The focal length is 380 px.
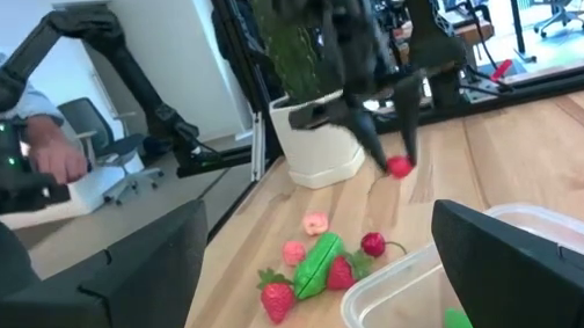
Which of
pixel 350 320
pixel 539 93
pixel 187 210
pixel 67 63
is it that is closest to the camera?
pixel 187 210

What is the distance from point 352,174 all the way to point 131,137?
3603mm

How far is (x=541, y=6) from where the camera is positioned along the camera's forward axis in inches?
134.01

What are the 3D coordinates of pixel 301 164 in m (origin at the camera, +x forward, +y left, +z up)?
(0.609, -0.016, 0.000)

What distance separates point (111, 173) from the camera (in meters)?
3.804

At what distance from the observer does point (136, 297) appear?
0.066 metres

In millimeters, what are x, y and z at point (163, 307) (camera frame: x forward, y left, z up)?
(77, 26, -29)

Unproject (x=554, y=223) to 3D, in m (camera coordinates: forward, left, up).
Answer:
(0.253, -0.178, -0.040)

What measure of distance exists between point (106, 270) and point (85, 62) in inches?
176.02

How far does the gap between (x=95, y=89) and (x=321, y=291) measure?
422.5 cm

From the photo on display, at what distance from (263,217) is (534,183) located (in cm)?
35.9

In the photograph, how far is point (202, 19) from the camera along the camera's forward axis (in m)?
3.867

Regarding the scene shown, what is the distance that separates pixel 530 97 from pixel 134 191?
150.39 inches

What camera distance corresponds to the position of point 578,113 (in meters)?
0.537

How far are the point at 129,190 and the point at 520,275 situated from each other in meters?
4.292

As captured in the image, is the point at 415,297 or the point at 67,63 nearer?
the point at 415,297

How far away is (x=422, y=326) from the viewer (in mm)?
300

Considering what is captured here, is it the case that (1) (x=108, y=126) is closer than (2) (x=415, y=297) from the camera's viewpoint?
No

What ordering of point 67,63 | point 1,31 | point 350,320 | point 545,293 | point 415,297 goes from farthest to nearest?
point 67,63 > point 1,31 > point 415,297 > point 350,320 > point 545,293

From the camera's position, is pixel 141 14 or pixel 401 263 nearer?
pixel 401 263

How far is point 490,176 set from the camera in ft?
1.528

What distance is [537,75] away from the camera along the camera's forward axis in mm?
678

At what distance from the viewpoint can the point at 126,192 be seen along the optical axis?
12.842 feet
